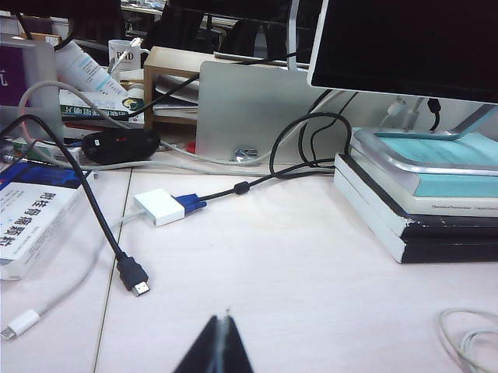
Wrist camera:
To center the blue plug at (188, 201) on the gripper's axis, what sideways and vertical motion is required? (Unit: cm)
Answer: It's 8.0 centimeters to the left and 15.5 centimeters down.
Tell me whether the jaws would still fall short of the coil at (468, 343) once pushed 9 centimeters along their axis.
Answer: yes
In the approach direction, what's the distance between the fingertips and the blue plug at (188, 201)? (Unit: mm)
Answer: It's 321 millimeters.
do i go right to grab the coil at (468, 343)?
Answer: yes
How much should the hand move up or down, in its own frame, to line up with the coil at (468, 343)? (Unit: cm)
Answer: The gripper's vertical error to the coil at (468, 343), expressed in its own frame, is 20.7 centimeters down.
